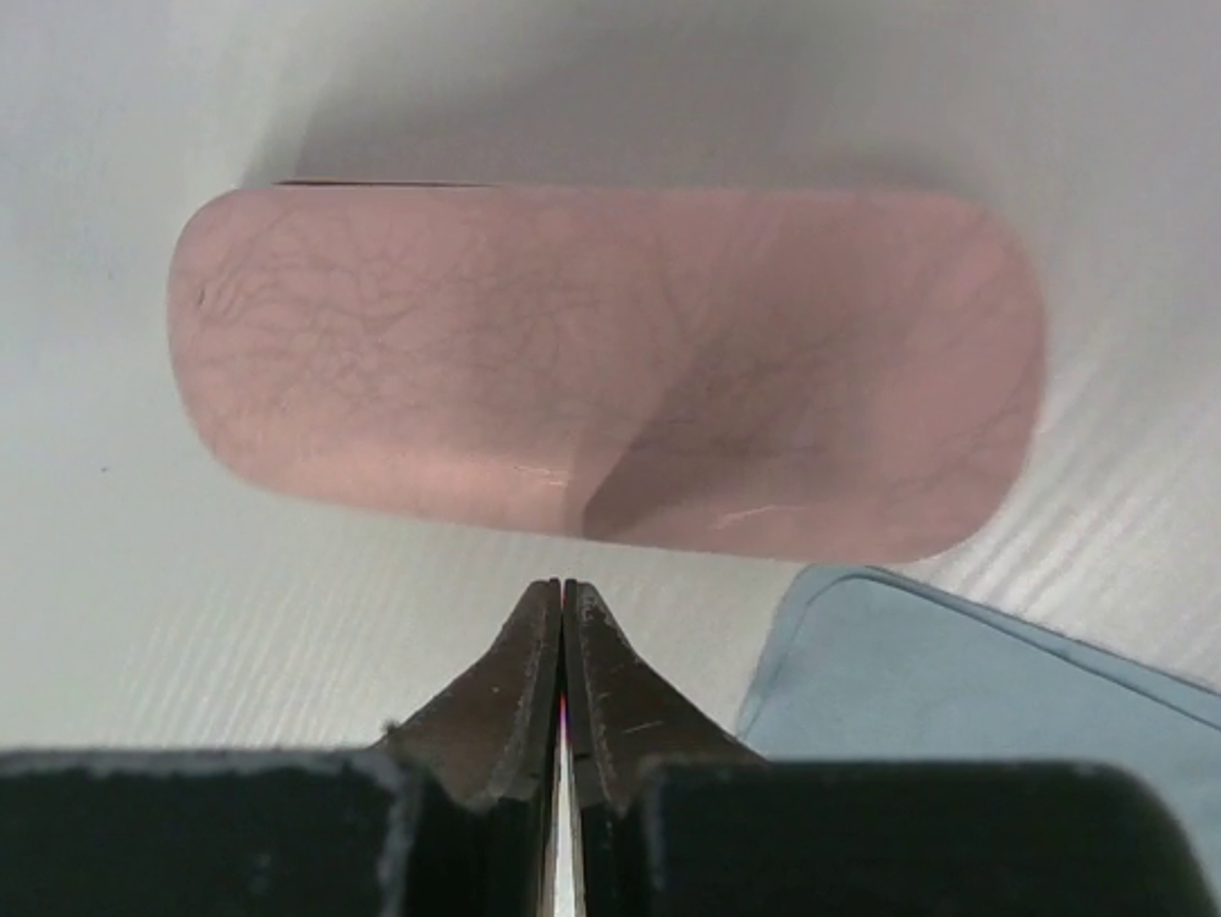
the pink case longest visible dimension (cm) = 15.6
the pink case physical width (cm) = 5.8
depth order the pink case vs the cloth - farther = cloth
